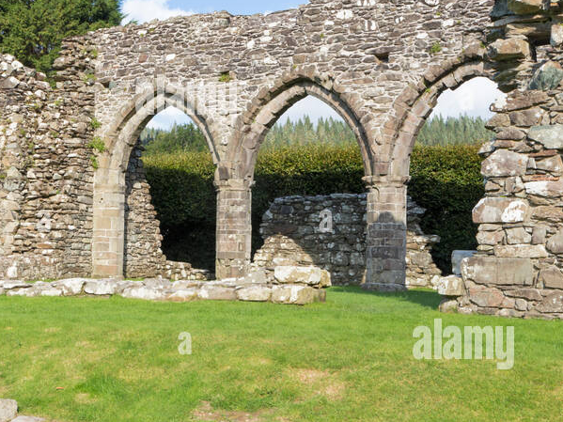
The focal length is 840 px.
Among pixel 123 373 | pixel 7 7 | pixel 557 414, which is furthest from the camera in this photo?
pixel 7 7

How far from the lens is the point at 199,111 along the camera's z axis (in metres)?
18.7

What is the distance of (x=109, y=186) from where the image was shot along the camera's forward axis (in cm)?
1957

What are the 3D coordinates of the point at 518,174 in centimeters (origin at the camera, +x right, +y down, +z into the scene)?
(217, -35, 805)

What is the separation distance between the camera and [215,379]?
620cm

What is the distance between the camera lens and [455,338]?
269 inches

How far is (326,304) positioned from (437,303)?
1.33 meters

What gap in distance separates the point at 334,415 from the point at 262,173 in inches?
704

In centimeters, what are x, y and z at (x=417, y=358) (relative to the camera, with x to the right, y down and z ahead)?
(96, 104, 626)

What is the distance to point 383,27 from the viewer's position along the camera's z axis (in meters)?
16.8

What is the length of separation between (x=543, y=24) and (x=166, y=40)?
40.2 feet

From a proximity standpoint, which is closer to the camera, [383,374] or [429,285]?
[383,374]

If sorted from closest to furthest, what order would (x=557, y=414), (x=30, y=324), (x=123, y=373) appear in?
(x=557, y=414) < (x=123, y=373) < (x=30, y=324)

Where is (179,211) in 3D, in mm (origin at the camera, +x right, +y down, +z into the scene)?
(-2876, 25, 23418)

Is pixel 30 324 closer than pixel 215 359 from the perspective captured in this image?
No

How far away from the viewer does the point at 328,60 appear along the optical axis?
1734 centimetres

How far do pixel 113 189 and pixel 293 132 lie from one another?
22.4 m

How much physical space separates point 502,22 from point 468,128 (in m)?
32.5

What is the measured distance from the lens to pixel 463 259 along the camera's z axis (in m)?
8.45

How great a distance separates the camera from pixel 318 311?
9041 mm

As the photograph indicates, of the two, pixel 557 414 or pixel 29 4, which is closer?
pixel 557 414

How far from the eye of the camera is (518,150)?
8.09 m

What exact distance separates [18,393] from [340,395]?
249 cm
